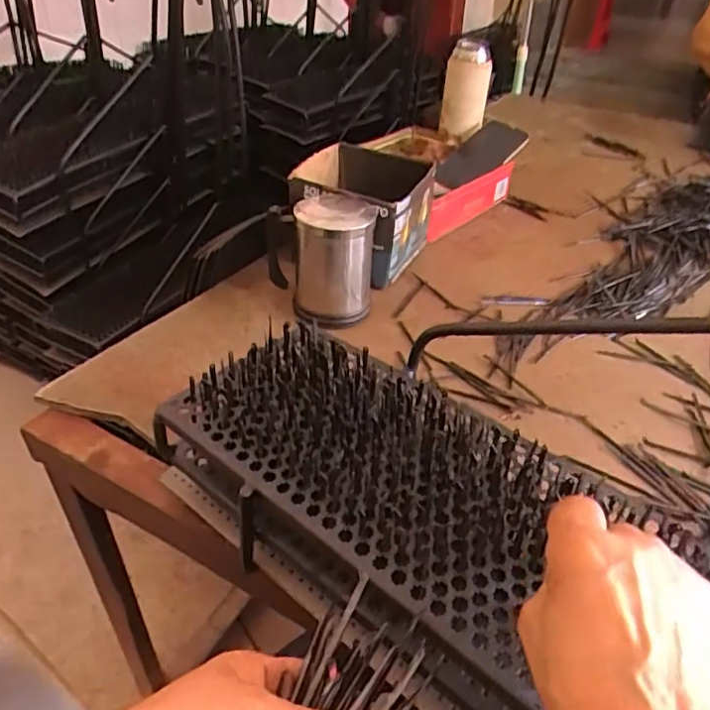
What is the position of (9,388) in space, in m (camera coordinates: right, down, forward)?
(-0.810, 0.078, 1.412)

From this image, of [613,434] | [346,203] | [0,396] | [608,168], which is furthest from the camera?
[0,396]

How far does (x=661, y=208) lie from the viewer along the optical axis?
85.6 centimetres

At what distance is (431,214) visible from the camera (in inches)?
29.10

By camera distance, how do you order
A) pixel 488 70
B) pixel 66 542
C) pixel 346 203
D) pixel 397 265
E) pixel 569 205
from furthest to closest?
pixel 66 542 > pixel 488 70 > pixel 569 205 > pixel 397 265 > pixel 346 203

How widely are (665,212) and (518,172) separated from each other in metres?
0.23

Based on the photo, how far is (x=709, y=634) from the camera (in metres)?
0.21

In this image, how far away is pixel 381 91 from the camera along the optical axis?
1.49 m

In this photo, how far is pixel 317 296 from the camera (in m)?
0.65

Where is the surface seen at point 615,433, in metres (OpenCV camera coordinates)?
(0.223, 0.068, 0.515)

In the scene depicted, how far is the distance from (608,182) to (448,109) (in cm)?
27.1

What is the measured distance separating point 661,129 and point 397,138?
540 millimetres

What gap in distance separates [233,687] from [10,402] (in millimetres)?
1370

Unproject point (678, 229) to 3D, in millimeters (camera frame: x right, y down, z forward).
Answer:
(429, -166, 796)

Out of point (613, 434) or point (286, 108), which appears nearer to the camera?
point (613, 434)

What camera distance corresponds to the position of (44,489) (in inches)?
48.52

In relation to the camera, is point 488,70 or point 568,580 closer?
point 568,580

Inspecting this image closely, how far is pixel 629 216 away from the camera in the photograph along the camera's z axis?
82.6 cm

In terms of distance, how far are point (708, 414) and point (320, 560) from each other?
1.301ft

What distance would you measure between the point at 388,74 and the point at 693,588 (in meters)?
1.44

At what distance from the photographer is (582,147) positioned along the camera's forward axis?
1.05 m

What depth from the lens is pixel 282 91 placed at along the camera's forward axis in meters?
1.46

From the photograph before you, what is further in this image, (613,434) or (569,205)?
(569,205)
